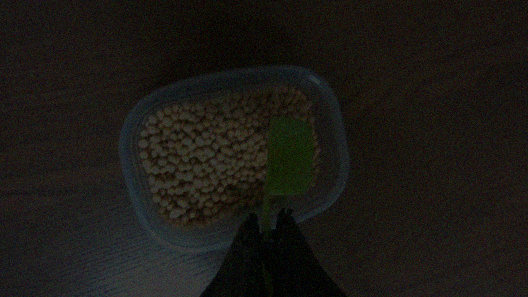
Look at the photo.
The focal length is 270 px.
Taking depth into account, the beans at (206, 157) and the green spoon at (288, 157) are 4 inches apart.
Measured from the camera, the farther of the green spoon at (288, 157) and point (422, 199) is point (422, 199).
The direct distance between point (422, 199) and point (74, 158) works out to 15 inches.
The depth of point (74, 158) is 9 inches.
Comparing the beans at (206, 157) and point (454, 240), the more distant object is point (454, 240).
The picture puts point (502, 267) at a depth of 14 inches.
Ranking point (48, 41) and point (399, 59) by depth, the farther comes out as point (399, 59).
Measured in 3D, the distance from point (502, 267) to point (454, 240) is 4 inches.
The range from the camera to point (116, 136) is 9 inches.
